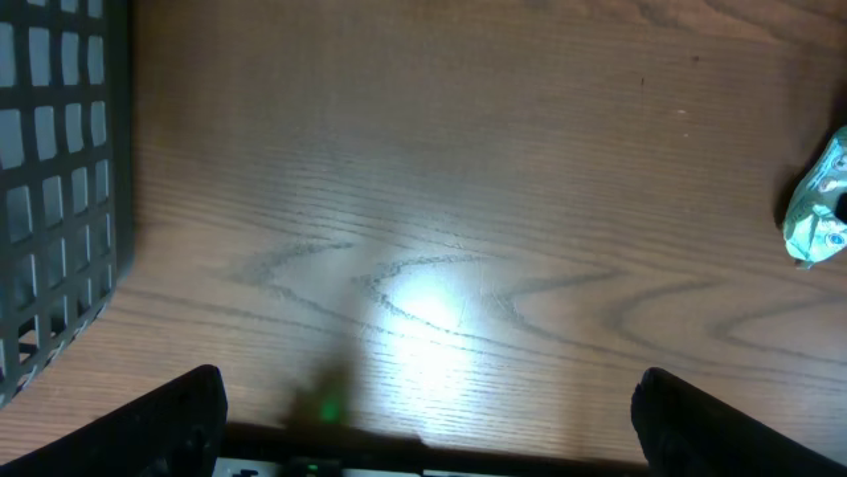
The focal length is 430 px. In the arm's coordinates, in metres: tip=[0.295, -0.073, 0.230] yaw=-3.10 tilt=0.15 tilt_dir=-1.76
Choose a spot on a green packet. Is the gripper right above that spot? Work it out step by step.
Green packet: pixel (813, 227)
Going straight down, the gripper lands at: (415, 185)
Offset right in the image ≈ 0.280 m
Offset up in the image ≈ -0.021 m
Image right, in the arm's axes = (cos(yaw), sin(yaw)) = (cos(-3.10), sin(-3.10)) = (-0.999, -0.042)
Image up, in the arm's axes = (-sin(yaw), cos(yaw)) = (0.042, -0.999)
Move = offset right × image right + offset up × image up = 0.280 × (-0.999, -0.042) + (-0.021) × (0.042, -0.999) = (-0.281, 0.009) m
Target = tip + move = (0.295, -0.073) + (-0.281, 0.009) = (0.014, -0.064) m
Length of the move = √((-0.281)² + 0.009²) = 0.281 m
Lined up (within 0.02 m)? 0.281 ≥ 0.02, so no
